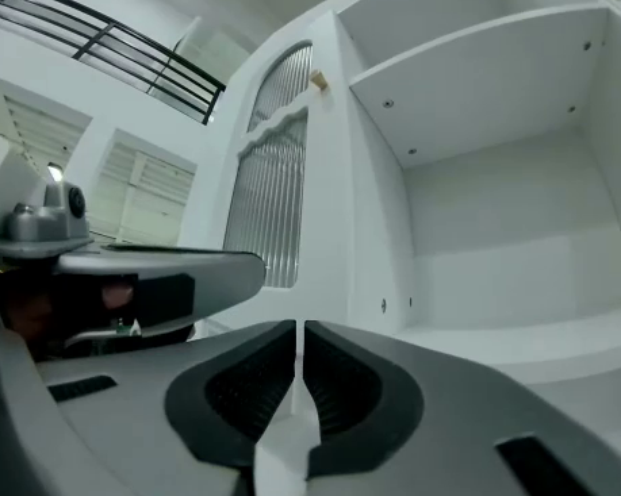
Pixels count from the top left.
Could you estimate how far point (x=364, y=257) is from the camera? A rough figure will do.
approximately 0.2 m
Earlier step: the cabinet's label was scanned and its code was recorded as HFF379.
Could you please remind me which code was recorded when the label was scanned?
The recorded code was HFF379.
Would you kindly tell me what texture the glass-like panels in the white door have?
Vertical ribbed lines
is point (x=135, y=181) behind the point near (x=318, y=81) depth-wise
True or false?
true
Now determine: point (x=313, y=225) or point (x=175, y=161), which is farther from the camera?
point (x=175, y=161)
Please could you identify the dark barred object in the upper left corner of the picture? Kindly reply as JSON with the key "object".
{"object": "railing"}
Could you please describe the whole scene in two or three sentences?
The view looks upward at a white cabinet with an open door and empty shelves inside. Grey and black gripper fingers fill the lower part of the picture, and another similar device held by a hand is at the left. A dark railing runs along an upper level in the background.
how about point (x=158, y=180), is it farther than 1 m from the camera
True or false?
true
